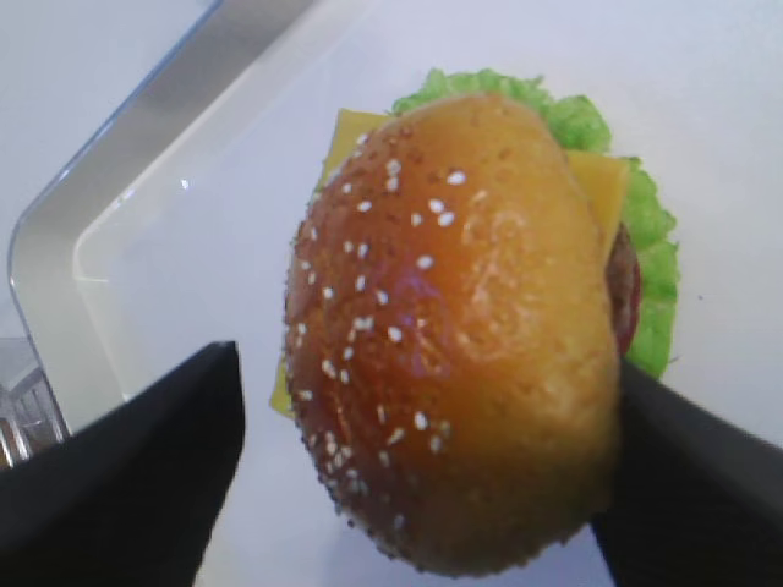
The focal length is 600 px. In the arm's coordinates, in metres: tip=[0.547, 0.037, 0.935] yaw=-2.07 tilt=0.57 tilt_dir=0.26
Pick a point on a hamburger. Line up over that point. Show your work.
Hamburger: pixel (459, 323)
Where the gripper would land: (398, 404)
Offset right in the image ≈ 0.023 m
Offset up in the image ≈ 0.018 m
Image right, in the arm's axes = (cos(yaw), sin(yaw)) = (cos(-2.07), sin(-2.07)) = (-0.479, -0.878)
Image up, in the arm's axes = (-sin(yaw), cos(yaw)) = (0.878, -0.479)
Move = offset right × image right + offset up × image up = 0.023 × (-0.479, -0.878) + 0.018 × (0.878, -0.479) = (0.005, -0.029) m
New position = tip + move = (0.547, 0.037) + (0.005, -0.029) = (0.552, 0.008) m
Distance to move = √(0.005² + (-0.029)²) = 0.029 m
Lined up before the move (within 0.02 m)? 0.029 ≥ 0.02, so no
